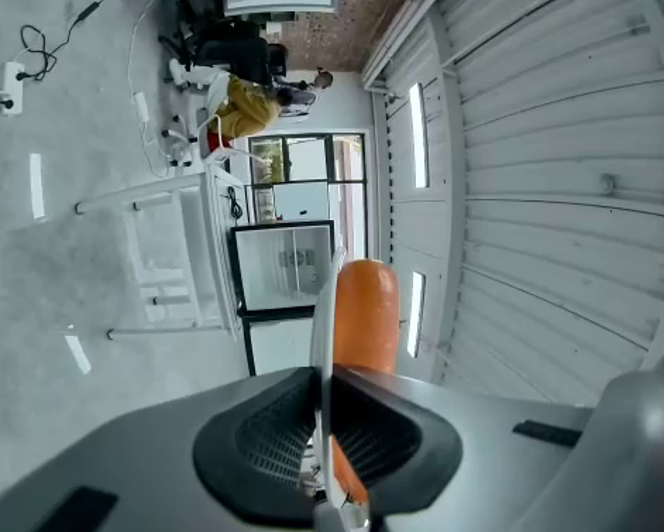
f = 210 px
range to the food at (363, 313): 0.118 m.
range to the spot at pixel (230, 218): 0.958 m.
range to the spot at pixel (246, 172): 3.401 m.
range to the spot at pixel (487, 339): 1.925 m.
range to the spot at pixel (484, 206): 1.827 m.
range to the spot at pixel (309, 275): 1.196 m.
